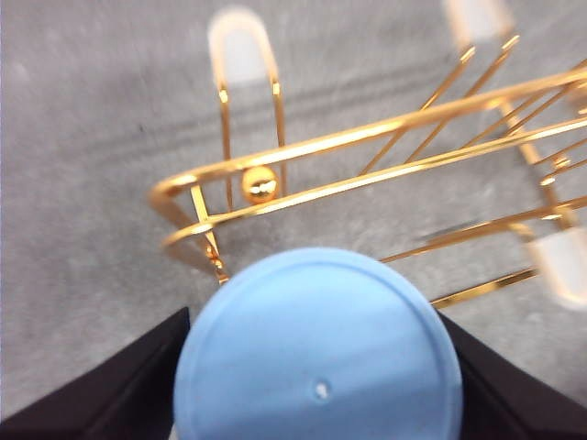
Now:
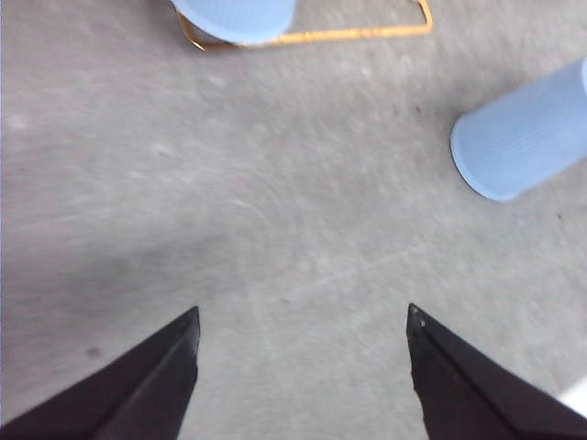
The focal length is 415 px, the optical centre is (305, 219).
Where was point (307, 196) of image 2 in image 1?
out of view
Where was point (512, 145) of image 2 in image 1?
out of view
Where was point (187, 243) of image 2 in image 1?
out of view
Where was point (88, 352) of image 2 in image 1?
out of view
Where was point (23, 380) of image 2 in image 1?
out of view
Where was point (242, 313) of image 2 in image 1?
out of view
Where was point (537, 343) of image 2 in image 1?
out of view
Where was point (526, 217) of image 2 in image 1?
out of view
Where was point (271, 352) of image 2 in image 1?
out of view
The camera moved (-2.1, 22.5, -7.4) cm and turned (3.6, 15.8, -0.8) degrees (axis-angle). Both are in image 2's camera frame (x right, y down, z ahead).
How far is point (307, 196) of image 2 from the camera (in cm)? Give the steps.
In image 1: out of view, so can't triangulate
Depth: about 30.3 cm
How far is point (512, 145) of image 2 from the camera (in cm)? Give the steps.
In image 1: out of view, so can't triangulate
Depth: about 32.0 cm
